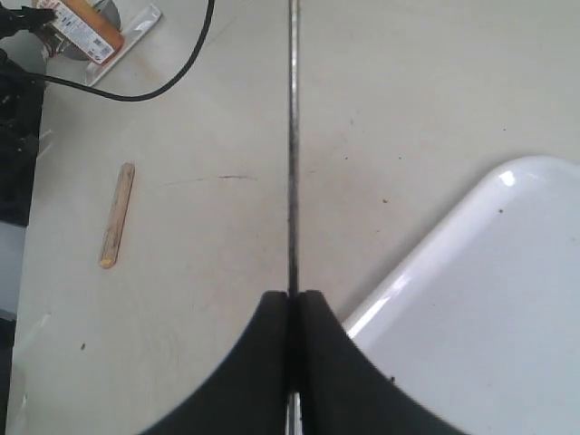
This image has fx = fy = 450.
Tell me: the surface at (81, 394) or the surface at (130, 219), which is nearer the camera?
the surface at (81, 394)
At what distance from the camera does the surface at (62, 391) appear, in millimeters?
420mm
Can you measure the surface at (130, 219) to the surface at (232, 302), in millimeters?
236mm
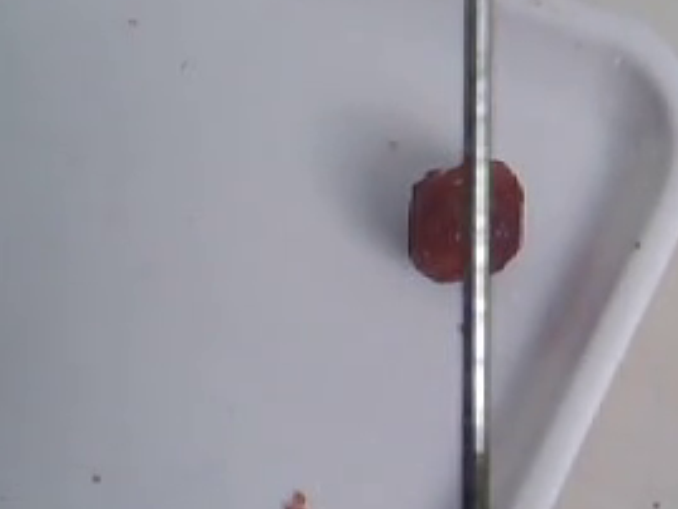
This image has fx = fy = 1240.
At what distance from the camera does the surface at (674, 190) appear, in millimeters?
223mm
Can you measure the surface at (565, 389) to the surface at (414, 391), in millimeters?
30mm
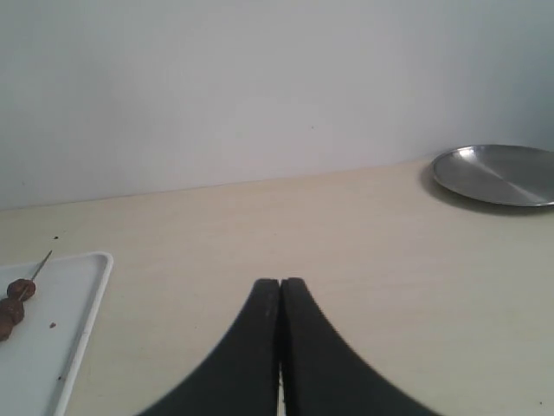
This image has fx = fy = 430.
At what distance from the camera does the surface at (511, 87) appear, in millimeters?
629mm
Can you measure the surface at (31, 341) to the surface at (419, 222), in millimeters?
431mm
